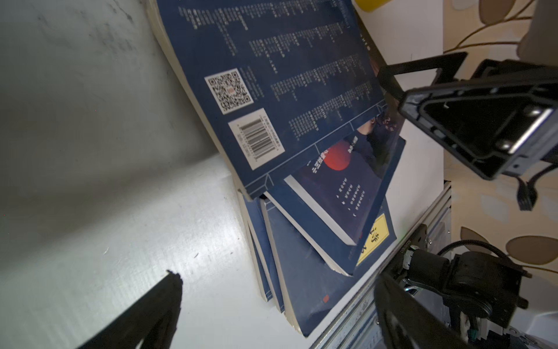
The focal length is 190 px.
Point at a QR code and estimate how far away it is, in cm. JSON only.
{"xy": [227, 86], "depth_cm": 12.0}
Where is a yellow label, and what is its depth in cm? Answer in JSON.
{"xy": [378, 234], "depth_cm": 25.4}
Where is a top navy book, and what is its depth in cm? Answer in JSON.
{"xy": [282, 86], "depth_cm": 14.2}
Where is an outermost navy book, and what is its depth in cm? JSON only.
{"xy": [314, 287], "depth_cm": 19.2}
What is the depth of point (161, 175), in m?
0.142
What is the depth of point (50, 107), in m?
0.108
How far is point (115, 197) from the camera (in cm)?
12.8
